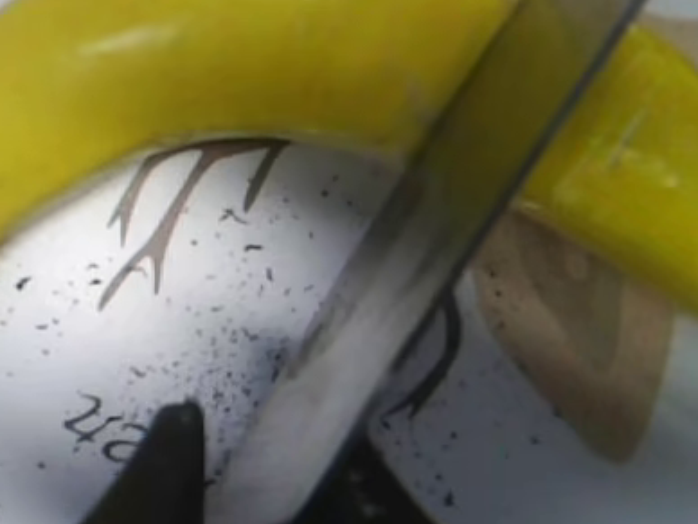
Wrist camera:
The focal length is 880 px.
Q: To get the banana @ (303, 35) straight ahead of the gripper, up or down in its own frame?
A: Up.
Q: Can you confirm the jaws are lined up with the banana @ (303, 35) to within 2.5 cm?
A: No.
